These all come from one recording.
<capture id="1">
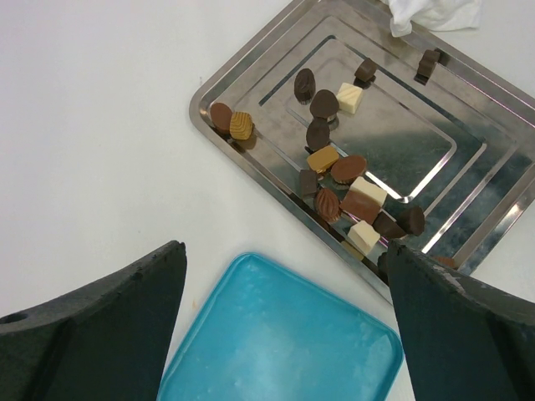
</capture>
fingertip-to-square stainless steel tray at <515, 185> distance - 30.9 cm
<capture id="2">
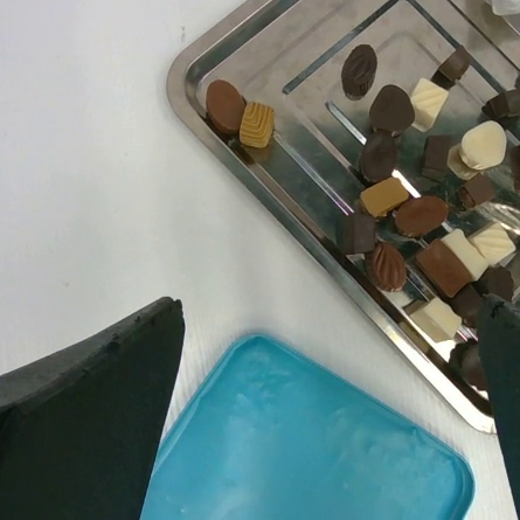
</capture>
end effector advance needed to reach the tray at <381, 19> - 28.8 cm
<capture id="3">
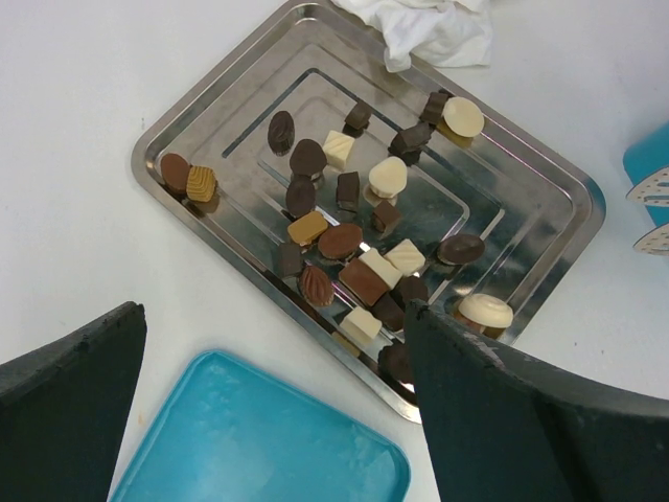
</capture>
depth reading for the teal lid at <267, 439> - 34.2 cm
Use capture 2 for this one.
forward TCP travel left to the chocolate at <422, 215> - 14.8 cm
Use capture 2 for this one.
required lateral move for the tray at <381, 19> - right
